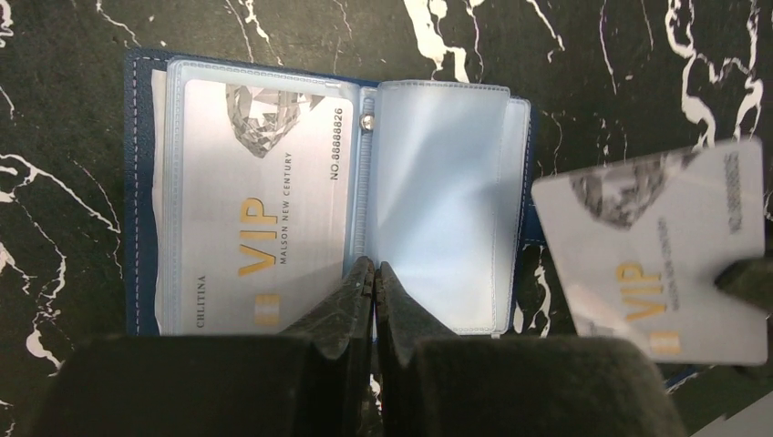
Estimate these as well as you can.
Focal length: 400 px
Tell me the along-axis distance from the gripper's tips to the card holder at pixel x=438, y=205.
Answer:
Around 20 millimetres
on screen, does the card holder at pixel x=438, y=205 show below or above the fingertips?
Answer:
Above
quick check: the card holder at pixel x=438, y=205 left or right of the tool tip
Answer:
Right
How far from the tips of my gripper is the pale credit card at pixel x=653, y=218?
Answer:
Around 91 millimetres
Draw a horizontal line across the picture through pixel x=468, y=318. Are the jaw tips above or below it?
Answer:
Above
